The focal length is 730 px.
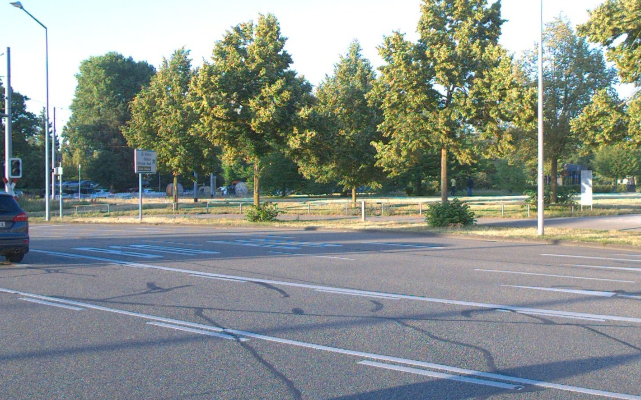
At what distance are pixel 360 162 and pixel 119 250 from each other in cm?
2195

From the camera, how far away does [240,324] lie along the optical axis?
8229mm

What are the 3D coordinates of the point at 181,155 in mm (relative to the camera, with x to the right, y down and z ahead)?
(-8536, -2610, 45093)

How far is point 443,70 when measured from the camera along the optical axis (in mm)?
26393

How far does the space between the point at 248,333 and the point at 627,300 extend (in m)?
5.70

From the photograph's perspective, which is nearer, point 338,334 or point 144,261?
point 338,334

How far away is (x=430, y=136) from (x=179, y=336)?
2227 centimetres

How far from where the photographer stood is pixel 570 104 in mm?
31958

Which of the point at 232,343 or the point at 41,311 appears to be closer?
the point at 232,343

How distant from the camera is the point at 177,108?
45013 millimetres

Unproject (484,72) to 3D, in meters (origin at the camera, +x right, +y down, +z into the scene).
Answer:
(6.04, -4.49, 26.67)

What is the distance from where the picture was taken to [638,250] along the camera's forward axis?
19.7m

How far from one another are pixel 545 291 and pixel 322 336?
493 centimetres

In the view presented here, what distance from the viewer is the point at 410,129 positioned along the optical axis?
91.7 feet

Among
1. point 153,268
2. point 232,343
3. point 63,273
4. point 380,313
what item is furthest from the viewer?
point 153,268

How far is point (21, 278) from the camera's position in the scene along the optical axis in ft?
41.3

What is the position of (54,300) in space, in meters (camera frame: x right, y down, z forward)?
(-3.56, 1.28, 9.91)

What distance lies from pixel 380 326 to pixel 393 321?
1.21 ft

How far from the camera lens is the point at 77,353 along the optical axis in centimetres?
674

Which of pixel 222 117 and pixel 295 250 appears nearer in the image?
pixel 295 250

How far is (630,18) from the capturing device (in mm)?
20860

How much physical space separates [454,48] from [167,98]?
73.0ft

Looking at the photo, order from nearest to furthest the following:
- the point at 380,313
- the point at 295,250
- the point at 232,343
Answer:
the point at 232,343
the point at 380,313
the point at 295,250
